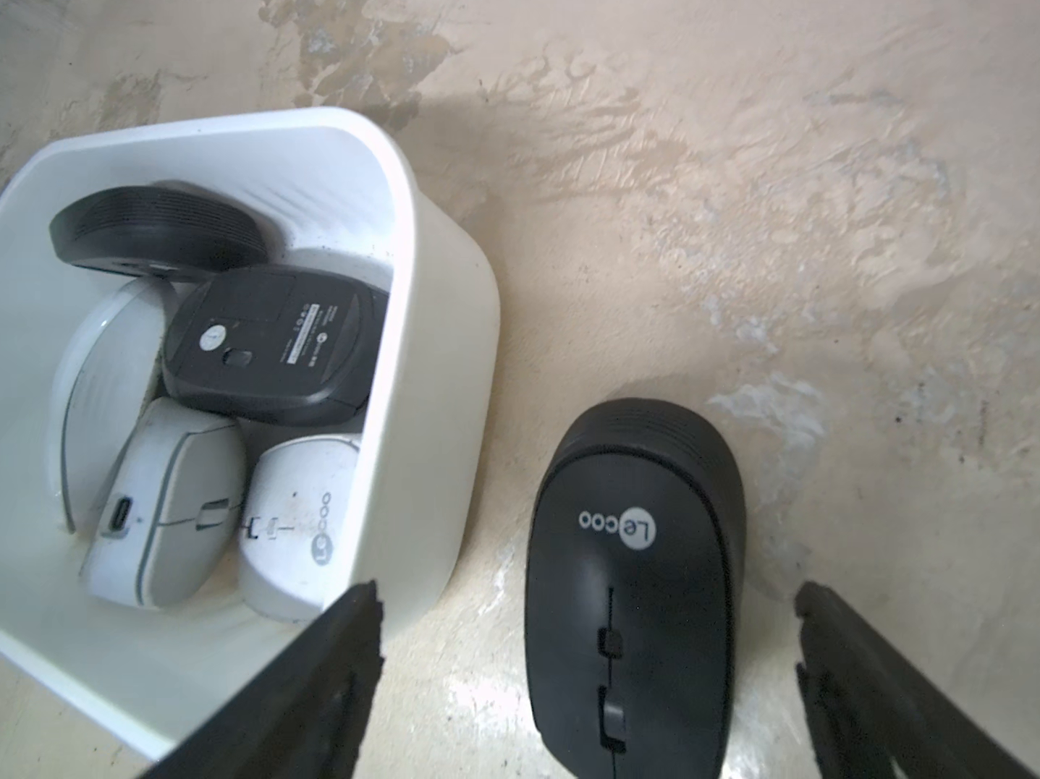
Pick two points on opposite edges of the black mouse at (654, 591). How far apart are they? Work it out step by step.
Real span ~ 5.6 cm
Edge pixels: (526, 582), (738, 598)
Apparent span = sqrt((738 - 526)**2 + (598 - 582)**2) = 213 px
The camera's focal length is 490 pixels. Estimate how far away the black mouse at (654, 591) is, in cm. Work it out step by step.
Depth = focal length * real span / apparent span = 490 * 5.6 / 213 = 12.9 cm
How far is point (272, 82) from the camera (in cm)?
27.4
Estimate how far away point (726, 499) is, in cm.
12.7
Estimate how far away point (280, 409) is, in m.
0.177
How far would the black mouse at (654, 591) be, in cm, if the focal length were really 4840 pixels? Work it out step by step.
Depth = focal length * real span / apparent span = 4840 * 5.6 / 213 = 127.2 cm
